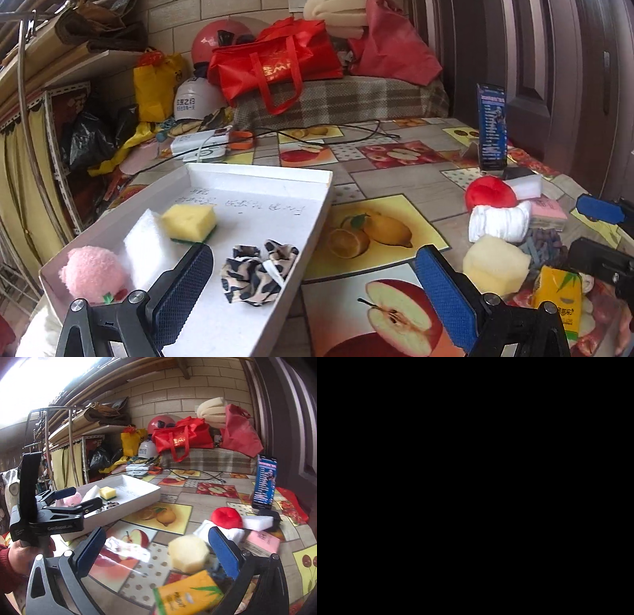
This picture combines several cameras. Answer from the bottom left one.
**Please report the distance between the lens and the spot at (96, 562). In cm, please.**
16.9 cm

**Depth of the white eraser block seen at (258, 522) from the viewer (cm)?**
16.2 cm

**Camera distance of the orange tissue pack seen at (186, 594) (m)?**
0.097 m

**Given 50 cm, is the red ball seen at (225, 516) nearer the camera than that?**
Yes

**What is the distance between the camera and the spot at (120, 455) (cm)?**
104.9 cm

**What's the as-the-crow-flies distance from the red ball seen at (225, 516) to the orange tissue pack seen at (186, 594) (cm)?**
15.8 cm

